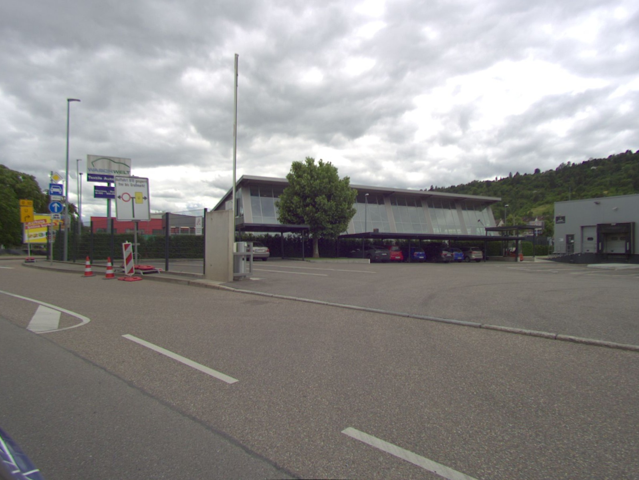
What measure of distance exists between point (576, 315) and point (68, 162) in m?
26.5

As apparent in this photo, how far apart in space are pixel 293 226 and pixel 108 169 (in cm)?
2360

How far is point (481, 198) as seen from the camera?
6758 centimetres

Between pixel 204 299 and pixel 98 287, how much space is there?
5.02 metres

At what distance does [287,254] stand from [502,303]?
27656 millimetres

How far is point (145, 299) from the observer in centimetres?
1005

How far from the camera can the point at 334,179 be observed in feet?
114

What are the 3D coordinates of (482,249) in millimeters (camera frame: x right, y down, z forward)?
(19384, 1012, 47536)

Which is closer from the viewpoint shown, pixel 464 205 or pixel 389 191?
pixel 389 191

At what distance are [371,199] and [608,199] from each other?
28.7 metres

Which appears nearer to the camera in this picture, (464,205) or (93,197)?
(93,197)

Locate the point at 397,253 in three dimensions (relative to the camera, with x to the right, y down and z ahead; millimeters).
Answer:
(6917, 1155, 35581)

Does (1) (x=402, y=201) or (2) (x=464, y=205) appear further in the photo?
(2) (x=464, y=205)

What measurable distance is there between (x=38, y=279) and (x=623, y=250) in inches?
2023

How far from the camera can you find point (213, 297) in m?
10.2

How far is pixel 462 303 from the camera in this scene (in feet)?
27.1

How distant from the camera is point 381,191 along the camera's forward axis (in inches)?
2347

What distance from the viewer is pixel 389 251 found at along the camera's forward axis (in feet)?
116

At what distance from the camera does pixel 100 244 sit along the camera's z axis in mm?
27898

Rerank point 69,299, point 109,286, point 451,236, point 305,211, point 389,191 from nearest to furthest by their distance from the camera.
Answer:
point 69,299 < point 109,286 < point 305,211 < point 451,236 < point 389,191

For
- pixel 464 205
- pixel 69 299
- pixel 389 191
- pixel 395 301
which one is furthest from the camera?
pixel 464 205

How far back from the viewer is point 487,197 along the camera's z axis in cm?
6819

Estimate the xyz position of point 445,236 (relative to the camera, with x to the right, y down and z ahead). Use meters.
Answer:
(11.57, -0.35, 36.74)
